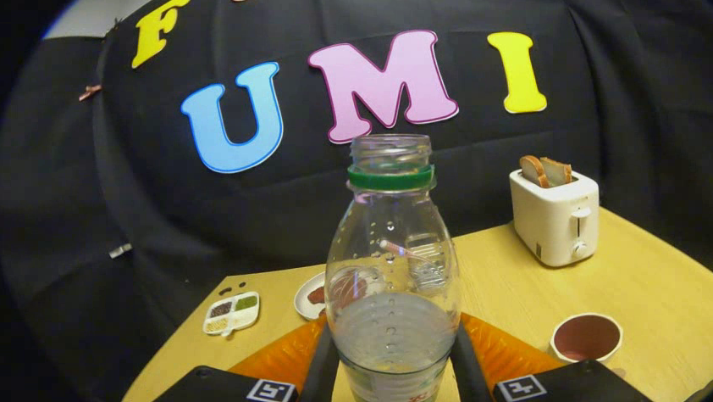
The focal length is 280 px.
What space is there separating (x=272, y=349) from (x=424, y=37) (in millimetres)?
818

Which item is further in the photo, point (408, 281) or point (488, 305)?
point (488, 305)

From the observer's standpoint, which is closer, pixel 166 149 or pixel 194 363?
pixel 194 363

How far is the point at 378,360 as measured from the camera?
0.093 m

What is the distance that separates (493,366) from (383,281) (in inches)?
2.22

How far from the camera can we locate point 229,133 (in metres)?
0.712

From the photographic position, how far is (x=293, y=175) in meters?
0.729

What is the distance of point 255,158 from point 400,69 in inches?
18.62

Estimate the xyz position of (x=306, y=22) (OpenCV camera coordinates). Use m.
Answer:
(-0.169, -0.584, 0.632)

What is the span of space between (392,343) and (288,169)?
683 millimetres

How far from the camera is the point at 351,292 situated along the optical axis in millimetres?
94

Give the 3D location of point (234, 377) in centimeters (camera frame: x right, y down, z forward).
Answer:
(-4.5, 6.7, 6.8)

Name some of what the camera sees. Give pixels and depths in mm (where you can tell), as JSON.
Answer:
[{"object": "white toaster", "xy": [554, 217], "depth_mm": 369}, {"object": "small divided tray", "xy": [231, 311], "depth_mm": 568}, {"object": "wooden table", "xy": [661, 304]}, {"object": "small white plate", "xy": [309, 296], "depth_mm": 577}, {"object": "clear plastic bottle", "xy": [390, 262]}]

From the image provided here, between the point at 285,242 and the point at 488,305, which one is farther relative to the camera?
the point at 285,242

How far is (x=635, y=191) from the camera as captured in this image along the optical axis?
2.066 feet

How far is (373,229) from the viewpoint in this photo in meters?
0.091

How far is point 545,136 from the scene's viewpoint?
2.207ft

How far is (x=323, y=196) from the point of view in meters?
0.738
